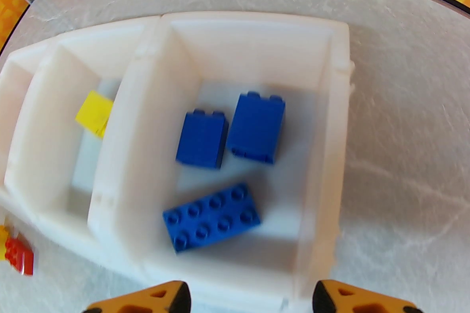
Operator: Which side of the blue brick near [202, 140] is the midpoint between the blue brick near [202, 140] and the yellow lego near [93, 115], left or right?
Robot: Left
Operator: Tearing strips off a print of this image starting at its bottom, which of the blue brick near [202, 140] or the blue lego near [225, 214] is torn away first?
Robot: The blue lego
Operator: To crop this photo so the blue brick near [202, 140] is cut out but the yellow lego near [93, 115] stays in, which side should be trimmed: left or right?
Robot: Right
